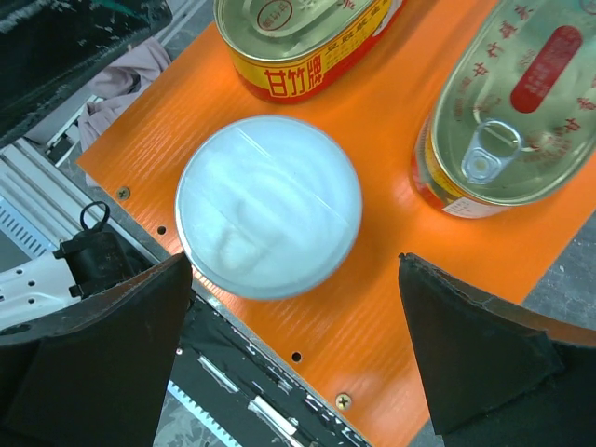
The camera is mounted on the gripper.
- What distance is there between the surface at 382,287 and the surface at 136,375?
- ~126 millimeters
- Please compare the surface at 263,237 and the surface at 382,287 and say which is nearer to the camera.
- the surface at 263,237
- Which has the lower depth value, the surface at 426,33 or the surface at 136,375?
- the surface at 136,375
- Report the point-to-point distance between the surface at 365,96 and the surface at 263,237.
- ~122 millimeters
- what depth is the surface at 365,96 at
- ~207 millimeters
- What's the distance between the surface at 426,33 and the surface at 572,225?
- ~134 millimeters
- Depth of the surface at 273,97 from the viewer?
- ~201 millimeters
